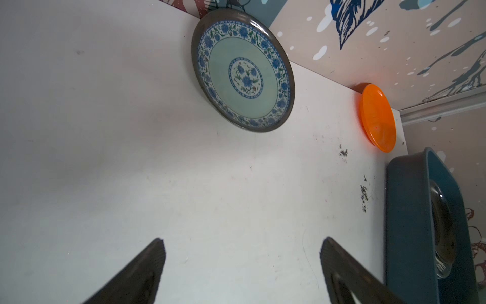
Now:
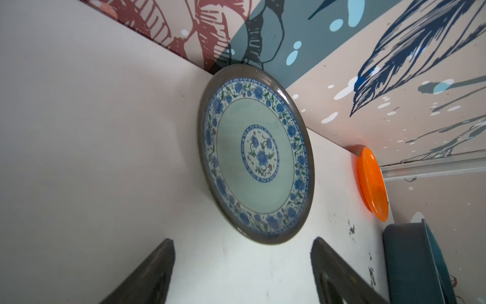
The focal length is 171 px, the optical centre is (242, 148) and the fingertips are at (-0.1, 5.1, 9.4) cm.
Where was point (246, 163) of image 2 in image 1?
[233, 83]
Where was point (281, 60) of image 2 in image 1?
[257, 0]
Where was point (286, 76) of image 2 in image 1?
[266, 15]
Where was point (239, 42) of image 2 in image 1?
out of view
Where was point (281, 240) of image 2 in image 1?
[262, 131]
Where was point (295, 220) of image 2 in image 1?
[272, 124]
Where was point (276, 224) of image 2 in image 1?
[256, 124]
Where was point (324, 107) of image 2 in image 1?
[311, 42]
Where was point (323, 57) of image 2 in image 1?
out of view
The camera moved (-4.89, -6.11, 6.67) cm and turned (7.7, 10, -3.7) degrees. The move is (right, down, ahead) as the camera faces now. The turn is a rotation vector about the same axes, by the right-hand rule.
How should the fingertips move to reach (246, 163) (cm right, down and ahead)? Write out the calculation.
In image 1: (233, 83)
Lens distortion: small, but non-square pixels can throw off triangulation
Estimated depth ≈ 15.3 cm
Right of the camera = (x - centre x) · depth / focal length = (246 - 242) · 15.3 / 171 = 0.4 cm
Down from the camera = (y - centre y) · depth / focal length = (163 - 148) · 15.3 / 171 = 1.3 cm
From the fingertips = (right, down, depth) - fingertips = (0.4, 1.3, 15.3) - (-0.1, 5.1, 9.4) = (0.5, -3.8, 5.9) cm
Between the fingers? no
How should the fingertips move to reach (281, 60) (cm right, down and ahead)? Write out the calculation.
In image 1: (257, 0)
Lens distortion: small
With the camera's turn undone = (257, 0) rotated by (-7.7, -10, 3.7) degrees = (235, 37)
Parallax in x = 235 - 281 = -46 px
Pixels from centre = 235 - 242 = -7 px
Depth = (focal length · move right - pixels from centre · move ahead) / parallax = (171 · (-4.89) - (-7) · 6.67) / (-46) = (-836.19 - (-46.69)) / (-46) = -789.5 / (-46) = 17.2 cm
Right of the camera ≈ 4.0 cm
Down from the camera ≈ -8.2 cm
From the fingertips = (right, down, depth) - fingertips = (4.0, -8.2, 17.2) - (-0.1, 5.1, 9.4) = (4.1, -13.3, 7.8) cm
Between the fingers? no
